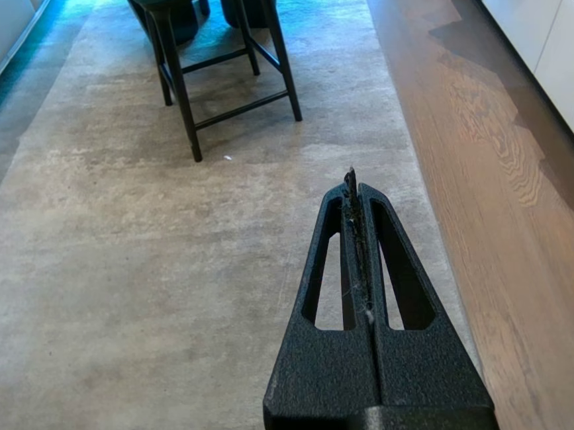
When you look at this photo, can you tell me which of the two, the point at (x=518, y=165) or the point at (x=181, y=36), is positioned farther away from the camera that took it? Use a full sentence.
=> Given the point at (x=518, y=165) and the point at (x=181, y=36), the farther one from the lens is the point at (x=181, y=36).
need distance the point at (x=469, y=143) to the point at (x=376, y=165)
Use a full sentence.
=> The actual distance between the point at (x=469, y=143) and the point at (x=376, y=165) is close to 1.1 feet.
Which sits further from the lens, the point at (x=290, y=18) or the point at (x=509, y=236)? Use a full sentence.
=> Of the pair the point at (x=509, y=236) and the point at (x=290, y=18), the one farther out is the point at (x=290, y=18).
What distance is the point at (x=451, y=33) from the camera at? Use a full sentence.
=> The distance from the camera to the point at (x=451, y=33) is 6.2 feet.
